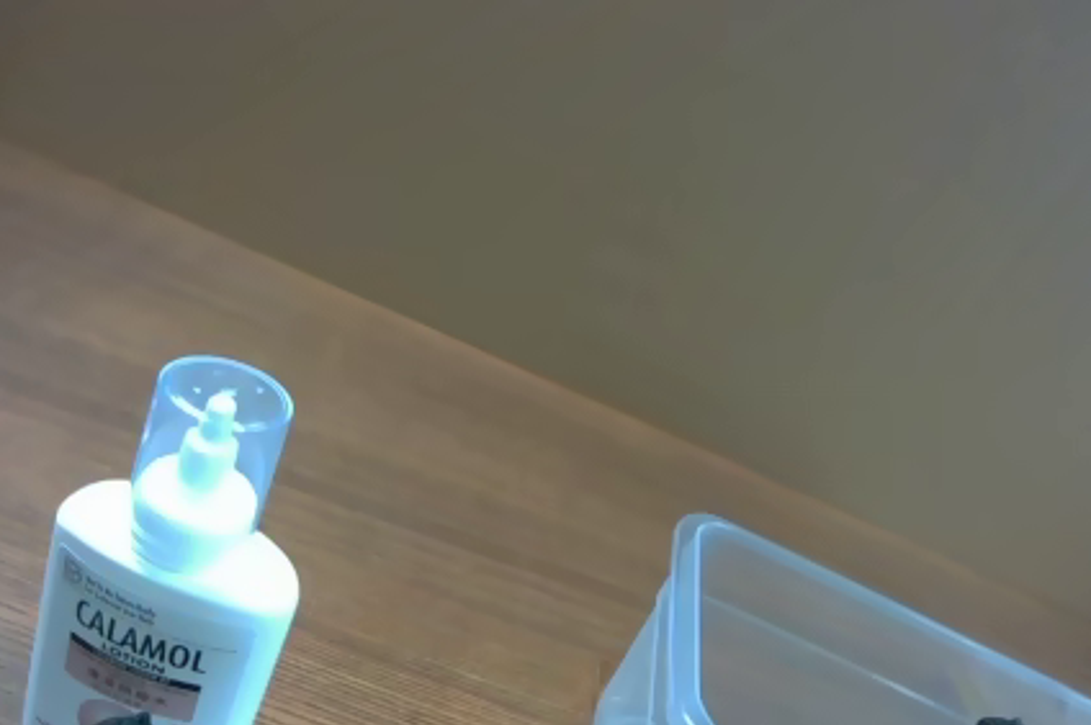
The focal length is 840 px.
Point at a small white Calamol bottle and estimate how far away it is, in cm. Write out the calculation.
Position in the image: (171, 587)
Edges: (55, 537), (291, 616)
Size in the image = √((291 - 55)² + (616 - 537)²) = 249 px
Real size ≈ 5.8 cm
Depth = focal length · real size / size in the image = 840 · 5.8 / 249 = 19.6 cm
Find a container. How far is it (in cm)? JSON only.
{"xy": [796, 703], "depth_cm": 36.6}
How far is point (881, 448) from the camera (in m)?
0.647
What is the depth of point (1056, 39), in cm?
49.9
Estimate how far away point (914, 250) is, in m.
0.567
